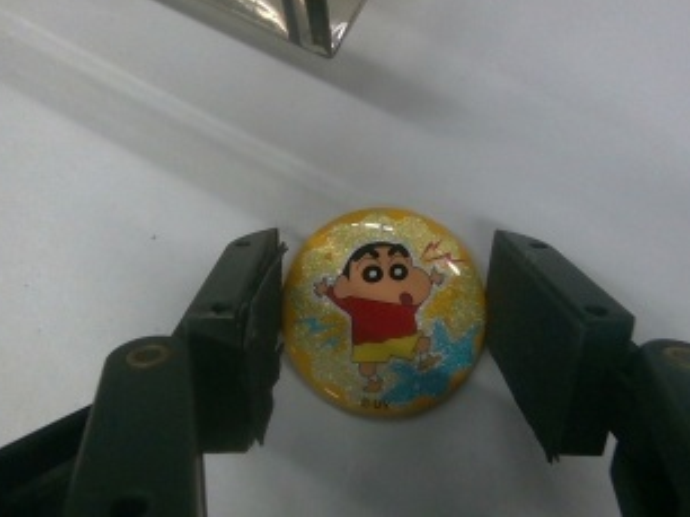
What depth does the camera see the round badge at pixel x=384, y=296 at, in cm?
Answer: 8.9 cm.
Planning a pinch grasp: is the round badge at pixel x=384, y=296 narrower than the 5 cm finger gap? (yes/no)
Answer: Yes.
